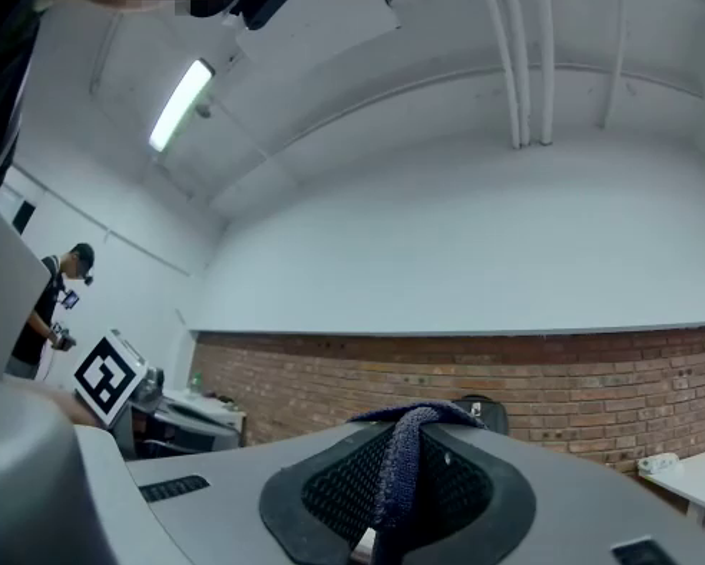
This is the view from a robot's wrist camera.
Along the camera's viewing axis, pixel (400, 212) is 140 centimeters out.
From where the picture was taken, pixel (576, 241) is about 71 centimeters away.
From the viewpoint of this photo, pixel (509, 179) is 107 centimeters away.
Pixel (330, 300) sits 138 centimeters from the camera.
